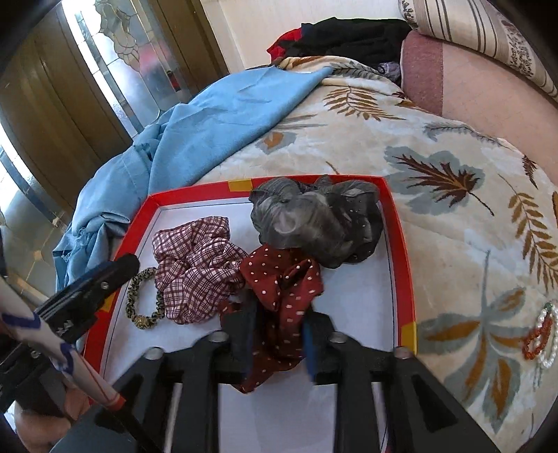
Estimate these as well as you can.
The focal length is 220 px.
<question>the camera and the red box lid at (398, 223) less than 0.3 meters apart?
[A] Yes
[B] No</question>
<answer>A</answer>
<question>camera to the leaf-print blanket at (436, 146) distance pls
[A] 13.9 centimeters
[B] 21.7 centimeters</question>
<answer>B</answer>
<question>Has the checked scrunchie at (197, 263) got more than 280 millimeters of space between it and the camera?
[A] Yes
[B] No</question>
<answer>B</answer>
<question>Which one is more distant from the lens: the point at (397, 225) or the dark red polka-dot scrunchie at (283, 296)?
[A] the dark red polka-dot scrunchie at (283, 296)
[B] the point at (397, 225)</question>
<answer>B</answer>
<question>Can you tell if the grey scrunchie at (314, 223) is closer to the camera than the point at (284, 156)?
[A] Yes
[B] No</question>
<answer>A</answer>
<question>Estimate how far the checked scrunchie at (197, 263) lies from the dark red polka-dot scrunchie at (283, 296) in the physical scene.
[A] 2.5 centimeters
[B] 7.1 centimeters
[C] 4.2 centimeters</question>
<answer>B</answer>
